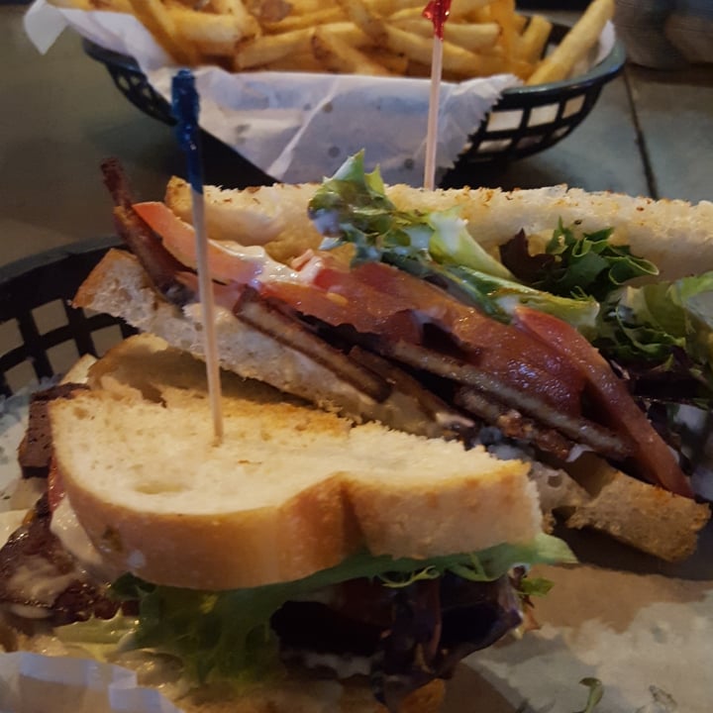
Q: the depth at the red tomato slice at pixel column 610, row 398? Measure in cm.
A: about 32.0 cm
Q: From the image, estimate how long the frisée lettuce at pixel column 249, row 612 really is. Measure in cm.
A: about 10.7 cm
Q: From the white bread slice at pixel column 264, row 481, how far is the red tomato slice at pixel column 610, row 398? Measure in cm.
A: about 9.7 cm
